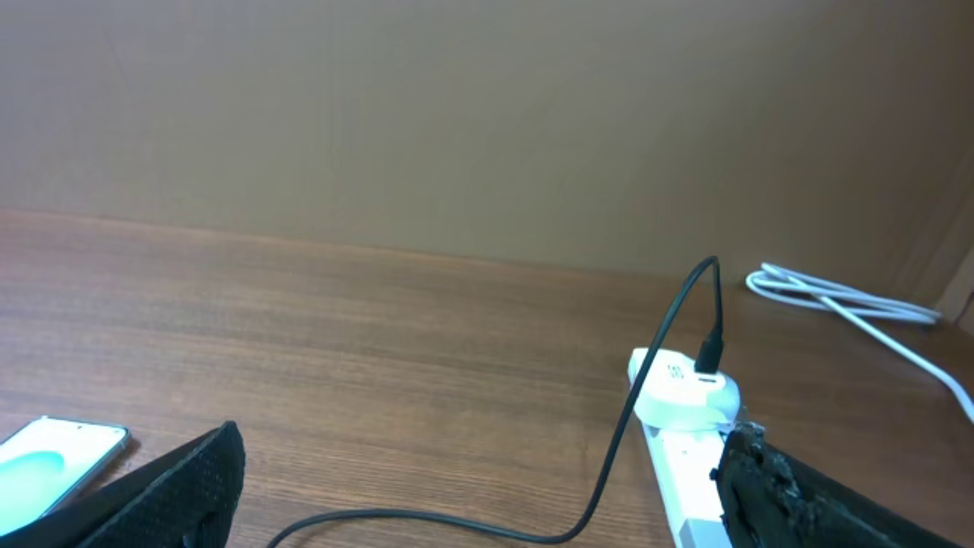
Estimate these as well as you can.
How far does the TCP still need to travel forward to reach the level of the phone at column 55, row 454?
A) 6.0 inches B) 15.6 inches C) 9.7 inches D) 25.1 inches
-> A
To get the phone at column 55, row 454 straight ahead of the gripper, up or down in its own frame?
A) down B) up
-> A
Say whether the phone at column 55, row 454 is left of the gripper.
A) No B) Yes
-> B
